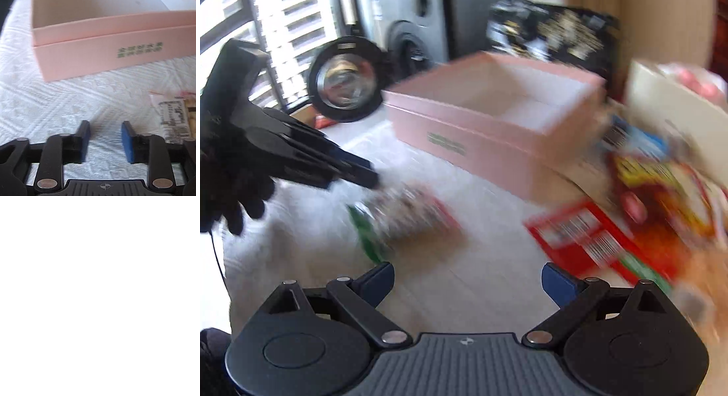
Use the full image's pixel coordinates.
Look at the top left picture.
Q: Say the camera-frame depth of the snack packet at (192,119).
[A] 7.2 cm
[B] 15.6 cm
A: [B] 15.6 cm
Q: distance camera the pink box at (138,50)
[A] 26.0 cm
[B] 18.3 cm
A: [B] 18.3 cm
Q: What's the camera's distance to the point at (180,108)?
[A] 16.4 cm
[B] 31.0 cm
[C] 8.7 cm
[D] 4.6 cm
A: [A] 16.4 cm
